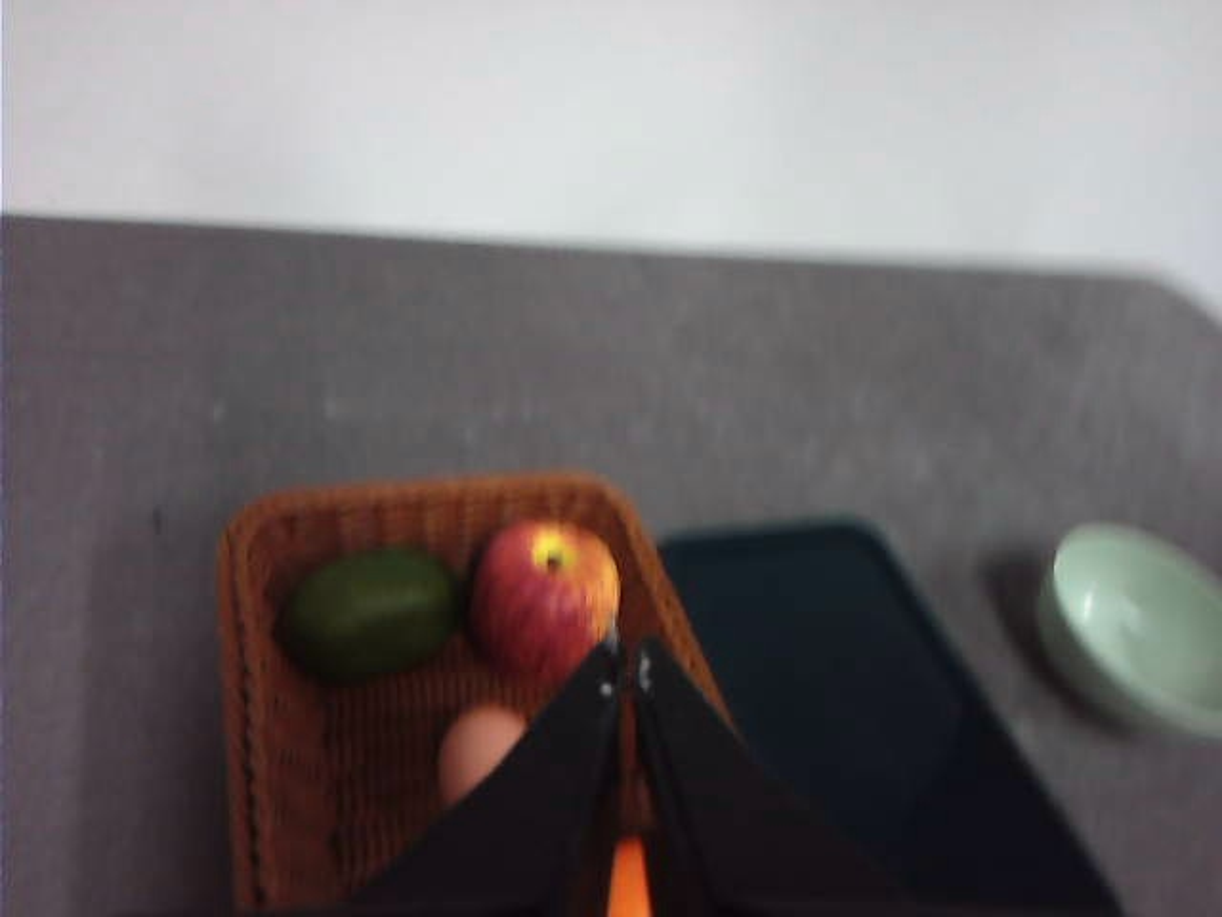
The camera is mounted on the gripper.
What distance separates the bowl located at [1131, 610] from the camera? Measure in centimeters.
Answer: about 57.7 centimeters
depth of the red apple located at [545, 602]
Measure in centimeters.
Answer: about 38.4 centimeters
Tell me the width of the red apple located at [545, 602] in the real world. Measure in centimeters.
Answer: about 6.5 centimeters
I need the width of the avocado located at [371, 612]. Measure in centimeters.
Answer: about 5.4 centimeters
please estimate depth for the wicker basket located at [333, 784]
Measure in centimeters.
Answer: about 37.2 centimeters
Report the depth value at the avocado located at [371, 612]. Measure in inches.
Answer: about 14.9 inches
